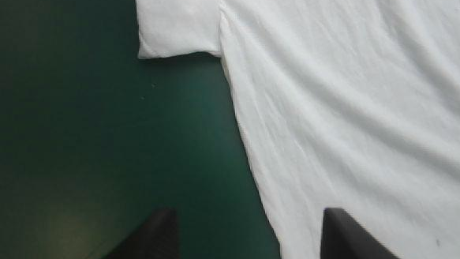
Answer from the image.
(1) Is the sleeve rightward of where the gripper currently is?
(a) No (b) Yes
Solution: (a)
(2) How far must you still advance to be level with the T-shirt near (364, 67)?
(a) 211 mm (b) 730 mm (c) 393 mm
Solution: (a)
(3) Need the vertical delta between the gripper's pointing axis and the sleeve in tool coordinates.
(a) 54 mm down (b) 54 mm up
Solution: (b)
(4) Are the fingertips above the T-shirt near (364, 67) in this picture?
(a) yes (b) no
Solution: (b)
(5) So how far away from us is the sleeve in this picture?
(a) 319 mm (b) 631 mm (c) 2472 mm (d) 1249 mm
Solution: (a)
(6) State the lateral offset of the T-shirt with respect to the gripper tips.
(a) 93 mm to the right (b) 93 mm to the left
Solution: (a)
